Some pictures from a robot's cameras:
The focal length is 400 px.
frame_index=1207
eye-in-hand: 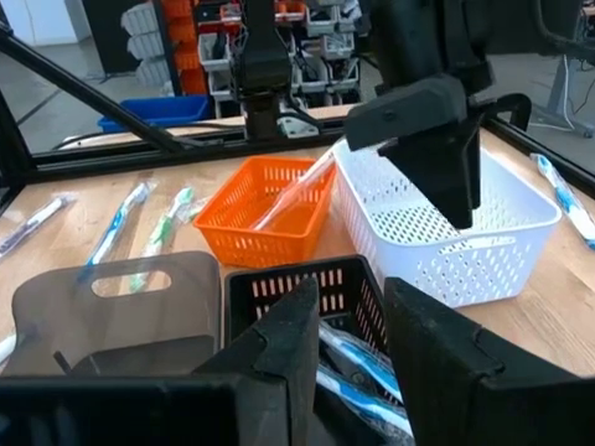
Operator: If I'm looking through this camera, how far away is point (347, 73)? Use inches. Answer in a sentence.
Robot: The image puts point (347, 73) at a depth of 84.6 inches.
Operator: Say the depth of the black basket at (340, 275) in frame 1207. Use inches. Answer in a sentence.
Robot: The camera sees the black basket at (340, 275) in frame 1207 at a depth of 13.0 inches.
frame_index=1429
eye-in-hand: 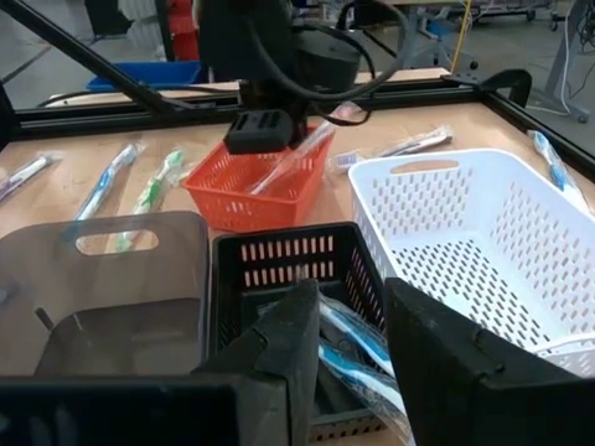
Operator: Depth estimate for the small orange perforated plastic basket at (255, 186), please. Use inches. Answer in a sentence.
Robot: The camera is separated from the small orange perforated plastic basket at (255, 186) by 15.4 inches.
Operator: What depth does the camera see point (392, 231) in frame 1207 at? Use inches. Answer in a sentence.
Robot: The distance from the camera to point (392, 231) in frame 1207 is 17.2 inches.
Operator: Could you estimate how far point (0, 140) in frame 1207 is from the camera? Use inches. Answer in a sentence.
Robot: The distance from the camera to point (0, 140) in frame 1207 comes out to 21.8 inches.
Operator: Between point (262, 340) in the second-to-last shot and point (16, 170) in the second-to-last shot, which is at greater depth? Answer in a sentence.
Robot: Checking point (262, 340) in the second-to-last shot against point (16, 170) in the second-to-last shot, the farther from the camera turns out to be point (16, 170) in the second-to-last shot.
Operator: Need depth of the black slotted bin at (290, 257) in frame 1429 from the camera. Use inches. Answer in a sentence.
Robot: The black slotted bin at (290, 257) in frame 1429 appears at a camera distance of 12.7 inches.
